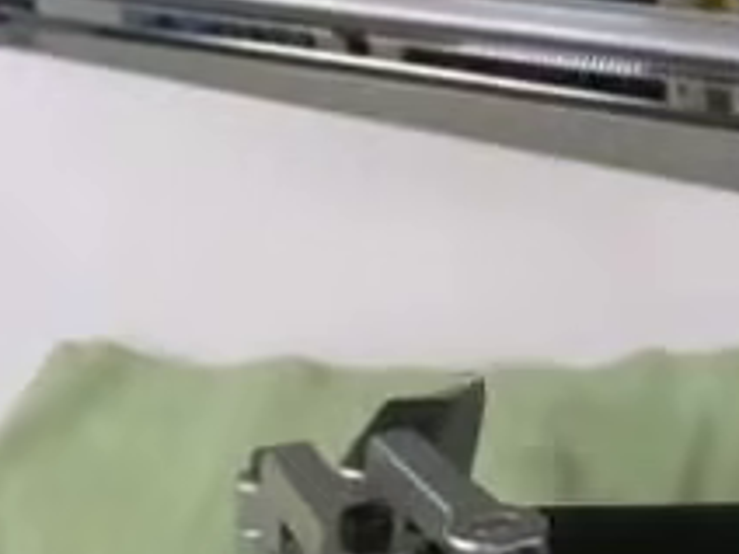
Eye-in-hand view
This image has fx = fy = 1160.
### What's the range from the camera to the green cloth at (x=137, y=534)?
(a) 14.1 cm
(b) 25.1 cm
b

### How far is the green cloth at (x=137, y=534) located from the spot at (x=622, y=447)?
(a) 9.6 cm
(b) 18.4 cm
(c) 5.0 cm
a

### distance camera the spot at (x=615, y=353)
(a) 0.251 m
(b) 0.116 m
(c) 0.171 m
a

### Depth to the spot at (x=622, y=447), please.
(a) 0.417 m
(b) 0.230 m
b

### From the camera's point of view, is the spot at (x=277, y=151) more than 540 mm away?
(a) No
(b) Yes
a

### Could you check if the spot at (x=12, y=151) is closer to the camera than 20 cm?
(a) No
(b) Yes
a

